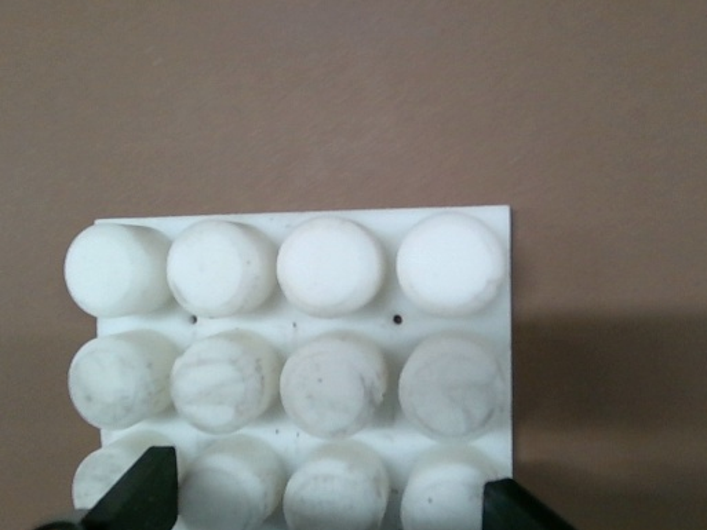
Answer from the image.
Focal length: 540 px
Depth-wise, the spot at [90, 366] or the spot at [72, 15]: which comes first?
=> Going with the spot at [90, 366].
Depth-wise, the spot at [128, 50] or the spot at [531, 196]: which comes first?
=> Going with the spot at [531, 196].
I'd like the distance from the camera to the spot at [28, 70]. A rough figure will do.
=> The depth is 183 mm.
How far off is the spot at [54, 262] from whoever took this picture? A rough figure will do.
=> Somewhere near 182 mm.
Please report the distance between the lens and the spot at [280, 135]. A rough figure will do.
=> Close to 165 mm.
